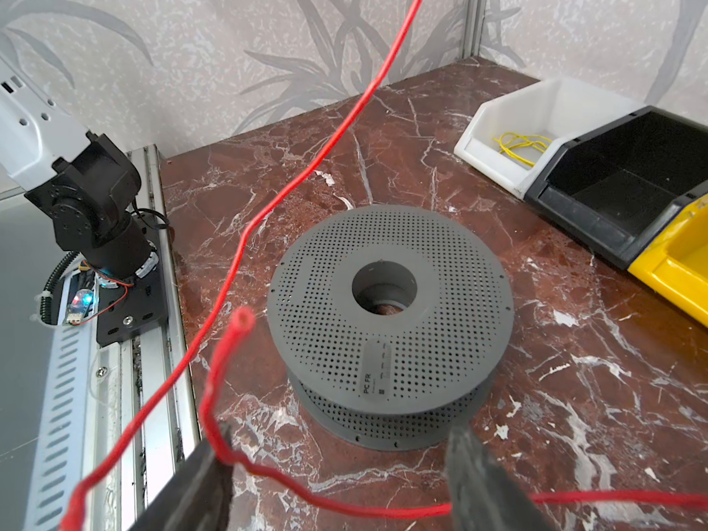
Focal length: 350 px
Measured left/right from the fingertips, the grey round spool near (398, 257) sits six centimetres to the right.
Looking down the gripper's axis, the fingertips are behind the grey round spool near (398, 257) by twenty-one centimetres.
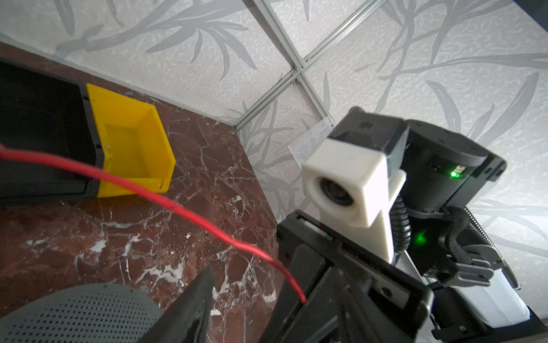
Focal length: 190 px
Measured left/right from the fingertips, the dark grey perforated spool near (98, 312) sits twenty centimetres to the left.
Looking down the gripper's axis, the fingertips are behind the dark grey perforated spool near (98, 312) by seven centimetres.
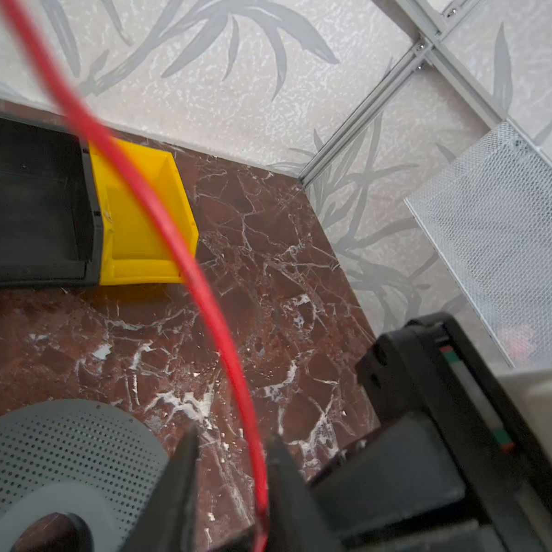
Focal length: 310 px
Measured left/right from the fingertips, the grey round spool near (69, 457) sits twelve centimetres to the left.
Looking down the gripper's axis, the fingertips are behind the grey round spool near (69, 457) by nine centimetres.
